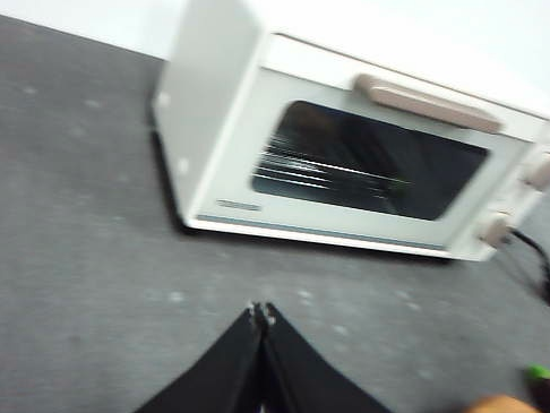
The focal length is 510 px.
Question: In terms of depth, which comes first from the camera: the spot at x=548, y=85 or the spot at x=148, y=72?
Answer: The spot at x=148, y=72.

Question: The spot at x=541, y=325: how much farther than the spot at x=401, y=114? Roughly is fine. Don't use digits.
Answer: Eighteen centimetres.

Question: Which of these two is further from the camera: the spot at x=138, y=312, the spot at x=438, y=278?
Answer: The spot at x=438, y=278.

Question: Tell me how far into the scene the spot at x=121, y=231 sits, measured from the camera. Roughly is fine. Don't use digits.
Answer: Forty-three centimetres.

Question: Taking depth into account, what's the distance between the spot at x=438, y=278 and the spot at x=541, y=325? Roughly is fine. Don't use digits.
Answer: Thirteen centimetres.

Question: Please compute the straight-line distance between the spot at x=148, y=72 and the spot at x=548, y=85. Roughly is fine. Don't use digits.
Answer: Seventy-four centimetres.

